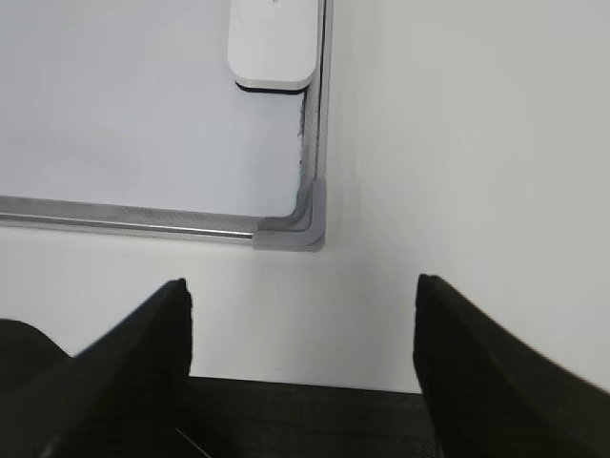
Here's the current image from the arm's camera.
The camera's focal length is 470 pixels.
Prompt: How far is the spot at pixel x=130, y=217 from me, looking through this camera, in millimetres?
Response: Maybe 305 millimetres.

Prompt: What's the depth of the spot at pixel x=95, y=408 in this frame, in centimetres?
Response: The depth is 6.8 centimetres.

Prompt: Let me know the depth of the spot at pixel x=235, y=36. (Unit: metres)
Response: I'd estimate 0.320 metres.

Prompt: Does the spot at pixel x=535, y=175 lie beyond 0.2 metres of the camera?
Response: yes

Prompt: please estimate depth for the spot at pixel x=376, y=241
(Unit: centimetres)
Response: 31.4 centimetres or so.

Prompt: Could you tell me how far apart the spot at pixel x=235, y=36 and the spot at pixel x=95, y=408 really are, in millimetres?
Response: Estimated: 292 millimetres.

